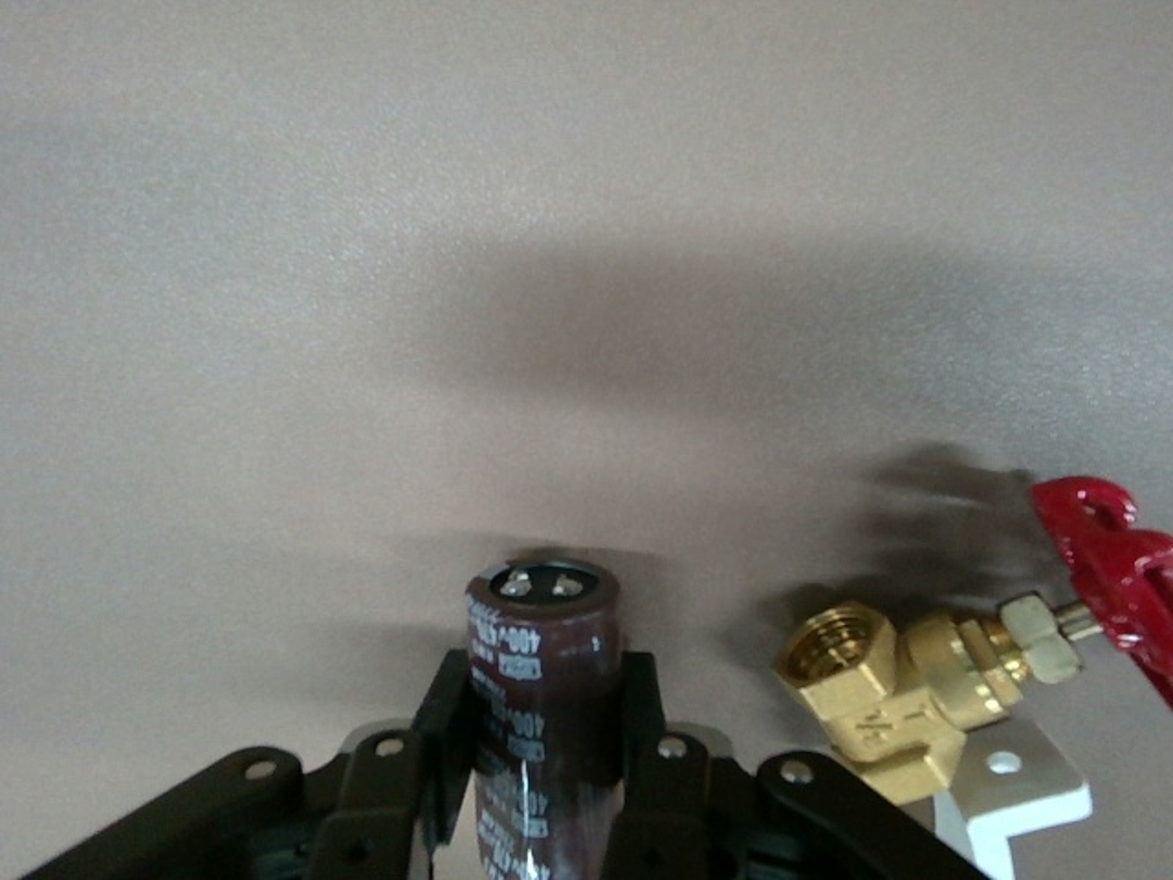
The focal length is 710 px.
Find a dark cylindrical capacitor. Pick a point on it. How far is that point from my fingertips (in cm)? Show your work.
Where the fingertips would meet: at (547, 716), depth ~ 16.4 cm
Dark cylindrical capacitor: at (543, 615), depth ~ 12.5 cm
Forward = object depth - fingertip depth = 12.5 - 16.4 = -3.9 cm
Right of the fingertips ~ 0.2 cm
Down from the fingertips ~ -3.3 cm
Total distance = sqrt(forward**2 + right**2 + down**2) = sqrt((-3.9)**2 + 0.2**2 + (-3.3)**2) = 5.1 cm
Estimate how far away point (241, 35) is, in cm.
13.8
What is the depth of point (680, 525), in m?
0.156
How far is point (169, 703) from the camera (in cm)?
16.8
